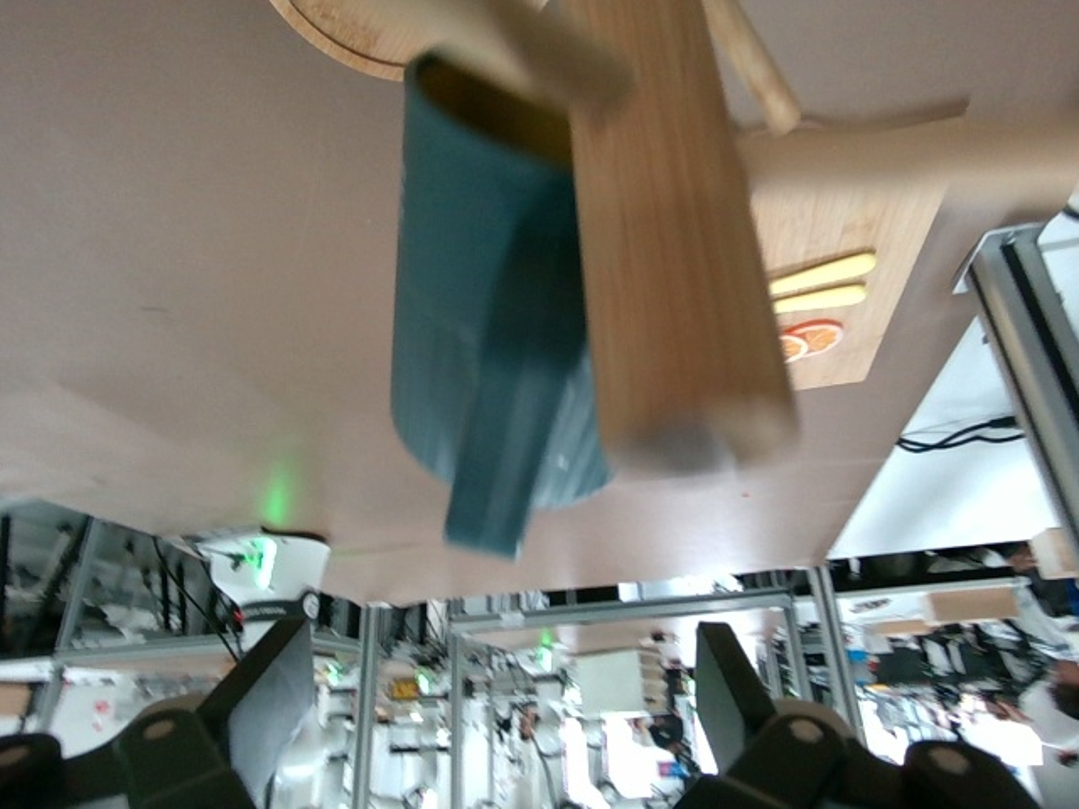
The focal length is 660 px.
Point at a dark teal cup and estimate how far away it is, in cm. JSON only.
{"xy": [493, 375], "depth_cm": 11.9}
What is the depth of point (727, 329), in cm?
7.4
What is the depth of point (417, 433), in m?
0.15
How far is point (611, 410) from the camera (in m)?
0.08
